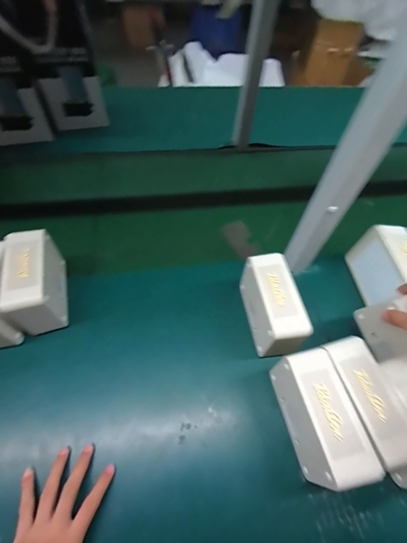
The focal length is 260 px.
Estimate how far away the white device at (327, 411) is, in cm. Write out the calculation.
Endpoints: (287, 355), (351, 488)
Real size ≈ 19.3 cm
Size in the image = √((351 - 287)² + (488 - 355)²) = 148 px
Depth = focal length × real size / size in the image = 260 × 19.3 / 148 = 33.9 cm
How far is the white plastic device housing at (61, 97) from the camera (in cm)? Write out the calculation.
Endpoints: (39, 79), (109, 124)
Real size ≈ 23.4 cm
Size in the image = √((109 - 39)² + (124 - 79)²) = 83 px
Depth = focal length × real size / size in the image = 260 × 23.4 / 83 = 73.3 cm
